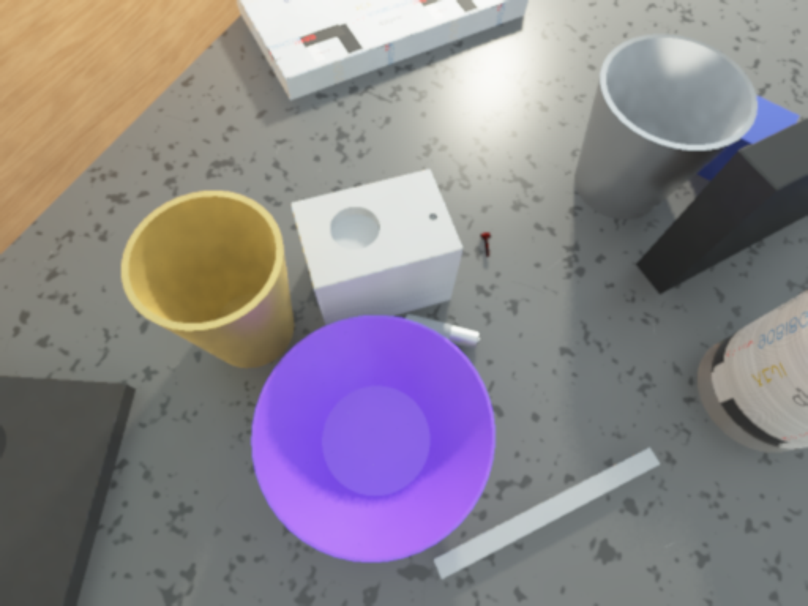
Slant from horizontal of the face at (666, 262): 90 deg
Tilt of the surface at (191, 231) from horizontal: 83 deg
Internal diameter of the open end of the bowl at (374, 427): 11.5 centimetres
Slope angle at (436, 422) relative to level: 49 deg
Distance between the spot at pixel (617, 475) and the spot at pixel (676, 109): 23.1 centimetres
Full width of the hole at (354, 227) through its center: 2.6 centimetres
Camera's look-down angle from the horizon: 66 deg
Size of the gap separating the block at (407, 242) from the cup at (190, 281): 1.1 centimetres
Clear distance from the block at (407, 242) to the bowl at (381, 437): 1.0 centimetres
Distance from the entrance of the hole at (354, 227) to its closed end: 0.8 centimetres
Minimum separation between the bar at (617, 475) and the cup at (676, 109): 14.9 centimetres
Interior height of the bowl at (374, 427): 3.4 centimetres
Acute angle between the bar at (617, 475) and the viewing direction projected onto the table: 63 deg
